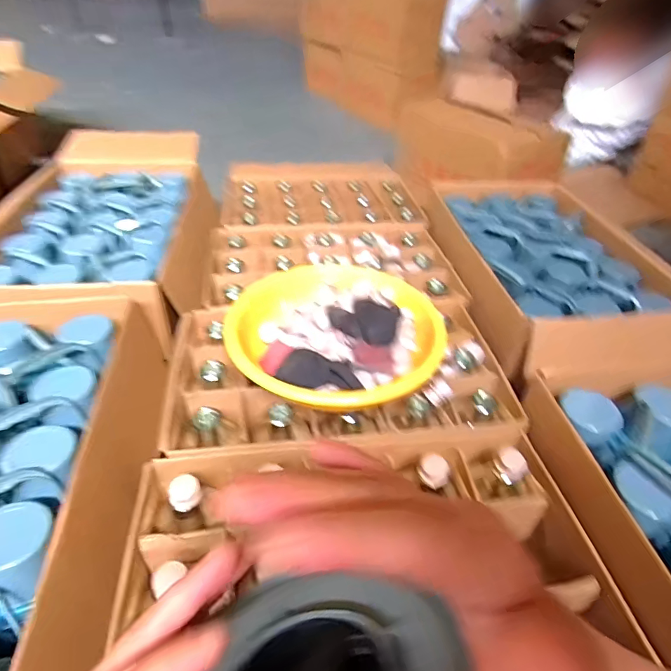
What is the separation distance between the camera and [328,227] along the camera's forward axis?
4.051ft

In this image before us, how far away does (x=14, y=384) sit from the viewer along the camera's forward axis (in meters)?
0.697

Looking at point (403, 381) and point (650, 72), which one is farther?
point (650, 72)

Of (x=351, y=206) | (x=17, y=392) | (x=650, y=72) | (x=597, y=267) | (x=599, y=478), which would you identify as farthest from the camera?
(x=650, y=72)

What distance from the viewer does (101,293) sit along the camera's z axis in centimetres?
86.9

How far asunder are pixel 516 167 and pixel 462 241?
2.839 feet

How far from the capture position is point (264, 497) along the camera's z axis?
0.472 ft

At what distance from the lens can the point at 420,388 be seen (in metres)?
0.774

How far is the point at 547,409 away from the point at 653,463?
148mm

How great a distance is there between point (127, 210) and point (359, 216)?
0.629 metres

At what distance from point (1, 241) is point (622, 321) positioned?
136.7 centimetres

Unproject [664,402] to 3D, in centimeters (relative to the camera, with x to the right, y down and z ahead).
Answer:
(53.9, 11.0, 74.0)

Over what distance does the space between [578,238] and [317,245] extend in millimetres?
674

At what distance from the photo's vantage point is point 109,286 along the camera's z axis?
34.70 inches

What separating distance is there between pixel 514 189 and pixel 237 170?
897 mm

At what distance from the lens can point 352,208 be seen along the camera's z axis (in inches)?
54.15

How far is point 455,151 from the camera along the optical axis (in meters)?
1.924

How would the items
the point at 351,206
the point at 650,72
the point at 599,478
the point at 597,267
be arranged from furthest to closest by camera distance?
the point at 650,72 → the point at 351,206 → the point at 597,267 → the point at 599,478

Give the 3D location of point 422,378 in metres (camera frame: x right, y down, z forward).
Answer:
(0.146, 0.072, 0.756)

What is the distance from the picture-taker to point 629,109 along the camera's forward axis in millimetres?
2267

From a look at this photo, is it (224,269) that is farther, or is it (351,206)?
(351,206)

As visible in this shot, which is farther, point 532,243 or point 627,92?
point 627,92

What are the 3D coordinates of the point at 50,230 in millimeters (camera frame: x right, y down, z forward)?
(-673, -248, 1067)
